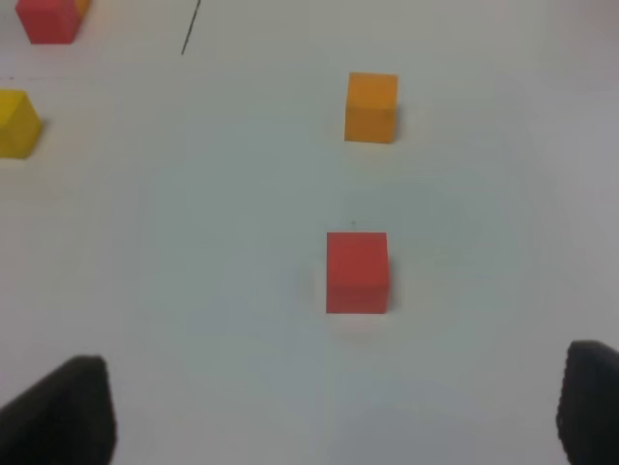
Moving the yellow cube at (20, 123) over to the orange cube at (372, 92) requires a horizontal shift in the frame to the right.
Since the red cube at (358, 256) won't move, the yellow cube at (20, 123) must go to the right in the image to meet it.
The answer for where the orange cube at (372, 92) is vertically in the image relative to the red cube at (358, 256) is up.
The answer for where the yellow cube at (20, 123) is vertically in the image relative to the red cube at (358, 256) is up.
